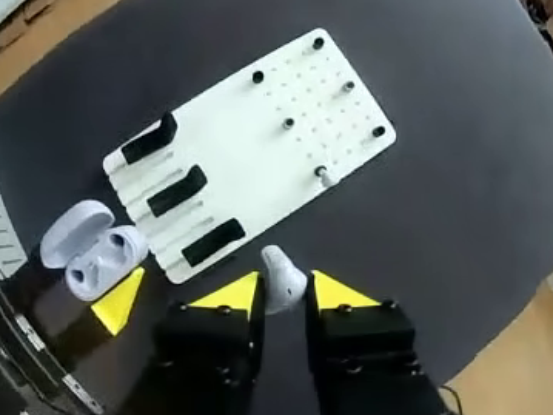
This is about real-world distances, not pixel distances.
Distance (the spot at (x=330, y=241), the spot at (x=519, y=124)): 0.33 m.
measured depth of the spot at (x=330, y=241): 0.35 m.
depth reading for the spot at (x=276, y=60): 0.33 m.
